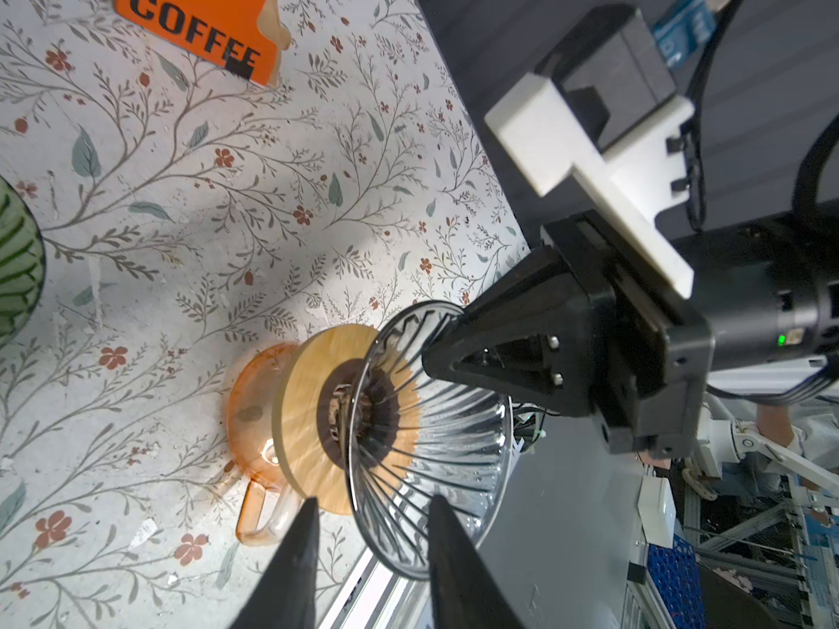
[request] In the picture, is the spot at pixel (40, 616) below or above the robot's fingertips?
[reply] below
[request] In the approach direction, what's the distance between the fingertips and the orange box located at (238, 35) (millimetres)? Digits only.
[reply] 276
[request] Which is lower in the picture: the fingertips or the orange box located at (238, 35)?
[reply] the fingertips
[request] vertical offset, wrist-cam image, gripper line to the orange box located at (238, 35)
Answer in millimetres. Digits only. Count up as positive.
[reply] +146
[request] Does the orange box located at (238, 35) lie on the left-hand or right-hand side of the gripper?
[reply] left
